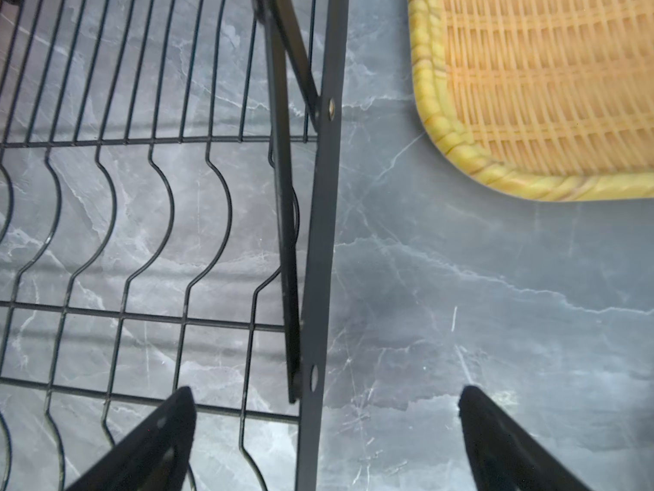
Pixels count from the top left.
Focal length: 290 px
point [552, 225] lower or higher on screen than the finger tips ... higher
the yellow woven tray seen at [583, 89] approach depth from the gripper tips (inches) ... 4.1
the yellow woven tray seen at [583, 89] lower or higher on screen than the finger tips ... higher
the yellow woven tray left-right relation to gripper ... right
